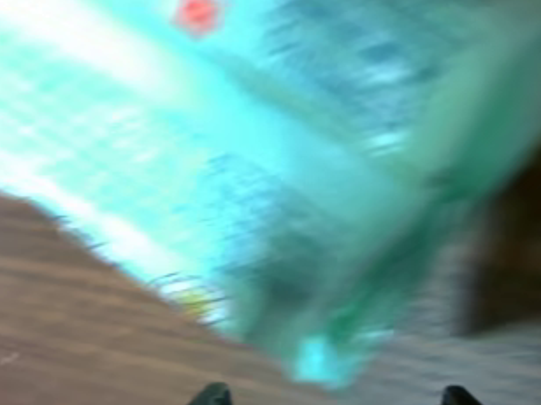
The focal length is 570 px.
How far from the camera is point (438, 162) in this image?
0.069 m

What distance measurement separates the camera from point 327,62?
6.9 cm

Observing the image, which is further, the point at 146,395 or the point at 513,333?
the point at 146,395

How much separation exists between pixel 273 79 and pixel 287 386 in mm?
76

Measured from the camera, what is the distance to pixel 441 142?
0.223ft

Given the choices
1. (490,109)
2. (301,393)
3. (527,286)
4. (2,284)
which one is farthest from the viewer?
(2,284)

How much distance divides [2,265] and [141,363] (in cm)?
4.0

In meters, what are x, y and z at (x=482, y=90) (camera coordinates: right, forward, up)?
(0.025, 0.065, 0.013)

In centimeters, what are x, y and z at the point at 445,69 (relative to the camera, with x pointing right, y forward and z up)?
(2.1, 6.5, 1.6)

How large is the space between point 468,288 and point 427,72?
49 mm

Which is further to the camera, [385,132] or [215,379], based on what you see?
[215,379]

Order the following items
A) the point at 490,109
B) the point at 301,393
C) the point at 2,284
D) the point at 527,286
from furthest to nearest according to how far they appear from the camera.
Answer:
the point at 2,284
the point at 301,393
the point at 527,286
the point at 490,109

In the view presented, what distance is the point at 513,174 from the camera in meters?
0.089

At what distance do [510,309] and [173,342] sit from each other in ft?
0.242

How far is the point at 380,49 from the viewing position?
67 mm

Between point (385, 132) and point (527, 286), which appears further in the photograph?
point (527, 286)

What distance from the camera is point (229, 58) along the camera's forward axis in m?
0.073

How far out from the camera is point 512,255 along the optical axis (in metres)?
0.094

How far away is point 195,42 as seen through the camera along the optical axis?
0.074 m

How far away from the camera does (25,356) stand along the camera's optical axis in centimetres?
15.2

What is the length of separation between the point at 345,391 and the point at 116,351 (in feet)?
0.183

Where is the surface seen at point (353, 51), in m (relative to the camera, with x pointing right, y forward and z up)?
(0.010, 0.068, 0.018)

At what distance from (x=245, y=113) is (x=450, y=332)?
0.197 feet
